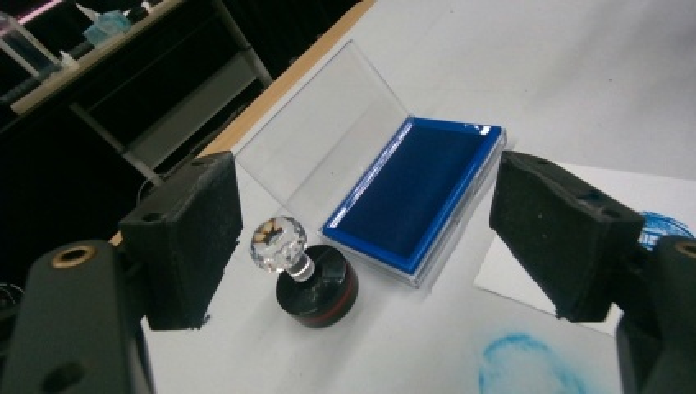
The physical width of the faceted crystal knob at pixel 279,240 comes out to three centimetres.
